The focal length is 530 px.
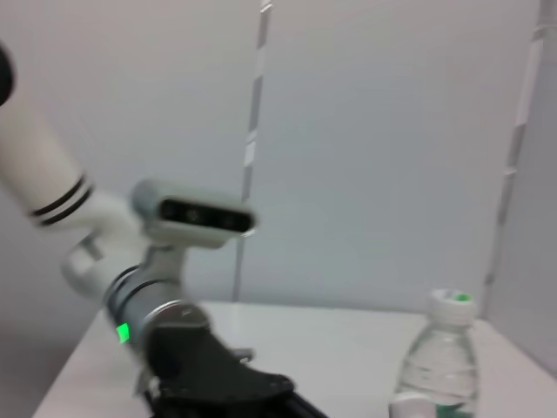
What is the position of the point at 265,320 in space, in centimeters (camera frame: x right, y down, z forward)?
(-2.7, 16.0, 76.1)

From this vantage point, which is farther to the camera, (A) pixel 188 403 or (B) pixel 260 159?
(B) pixel 260 159

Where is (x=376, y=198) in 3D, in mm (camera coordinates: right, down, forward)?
(143, -17, 816)

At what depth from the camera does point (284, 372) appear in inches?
24.40

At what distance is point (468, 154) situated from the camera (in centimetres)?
80.6

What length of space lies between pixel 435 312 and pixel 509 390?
0.331 m

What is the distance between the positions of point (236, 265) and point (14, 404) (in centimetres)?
41.5

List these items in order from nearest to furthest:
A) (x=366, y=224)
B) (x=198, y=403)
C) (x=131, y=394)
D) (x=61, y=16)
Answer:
(x=198, y=403), (x=131, y=394), (x=61, y=16), (x=366, y=224)

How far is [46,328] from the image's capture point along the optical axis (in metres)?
0.820

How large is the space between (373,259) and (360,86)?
10.57 inches

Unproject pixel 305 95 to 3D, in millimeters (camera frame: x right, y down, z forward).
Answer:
(32, -169, 775)

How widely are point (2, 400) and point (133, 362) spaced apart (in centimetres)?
38.0

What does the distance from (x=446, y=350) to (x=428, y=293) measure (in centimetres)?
49.0

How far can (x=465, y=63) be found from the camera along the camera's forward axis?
30.48 inches

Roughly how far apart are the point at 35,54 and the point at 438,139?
59.1 cm

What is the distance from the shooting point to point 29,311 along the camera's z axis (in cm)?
81.3

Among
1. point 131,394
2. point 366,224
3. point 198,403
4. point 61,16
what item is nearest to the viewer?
point 198,403

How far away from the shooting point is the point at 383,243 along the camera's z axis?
0.833 meters

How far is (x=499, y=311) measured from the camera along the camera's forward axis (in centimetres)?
82.1

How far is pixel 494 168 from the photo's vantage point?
0.814 metres

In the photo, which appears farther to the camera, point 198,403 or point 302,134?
point 302,134

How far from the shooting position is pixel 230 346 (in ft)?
2.205
